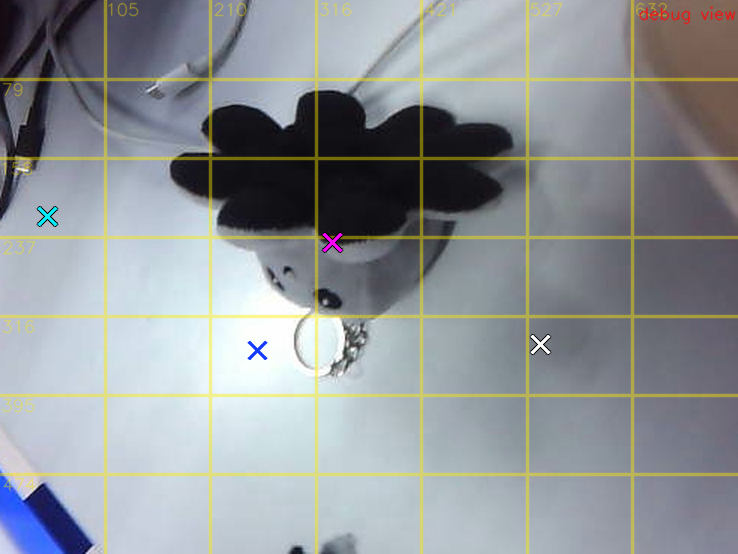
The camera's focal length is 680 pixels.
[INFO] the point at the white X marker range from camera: 0.200 m
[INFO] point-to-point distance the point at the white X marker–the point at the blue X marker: 0.115 m
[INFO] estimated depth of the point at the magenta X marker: 0.169 m
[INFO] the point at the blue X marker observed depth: 0.265 m
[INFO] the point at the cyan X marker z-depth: 0.361 m
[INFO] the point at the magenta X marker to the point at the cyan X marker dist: 0.251 m
